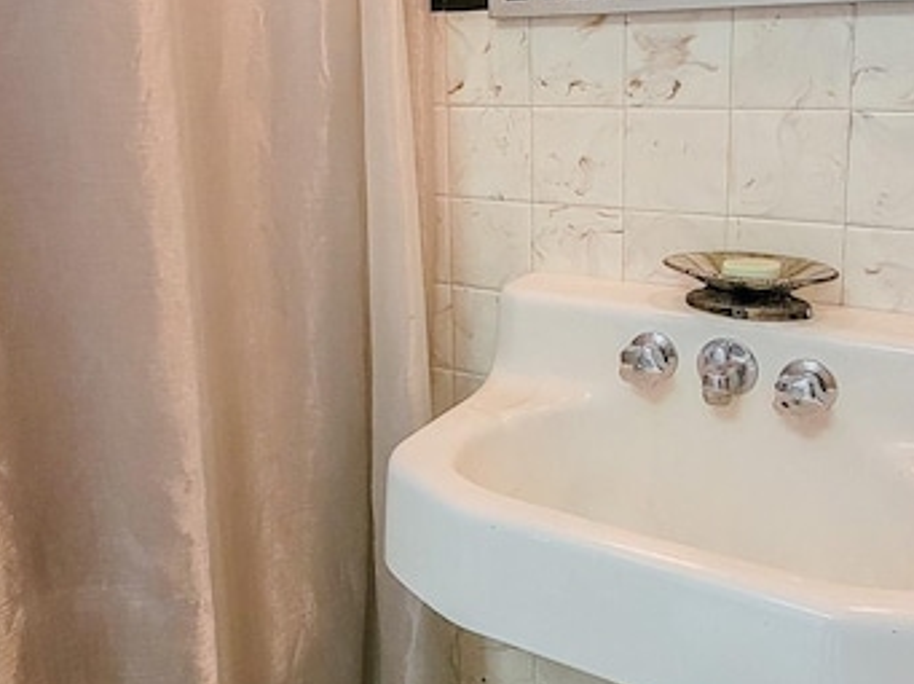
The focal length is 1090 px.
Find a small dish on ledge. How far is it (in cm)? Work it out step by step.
Location: (749, 282)
Edge pixels: (663, 261), (837, 277)
Size in pixels = √((837 − 663)² + (277 − 261)²) = 175 px
Physical size ≈ 15.3 cm
Distance = focal length × physical size / size in pixels = 1090 × 15.3 / 175 = 95.3 cm
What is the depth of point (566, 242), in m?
1.116
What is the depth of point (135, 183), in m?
0.861
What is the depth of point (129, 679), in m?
0.912
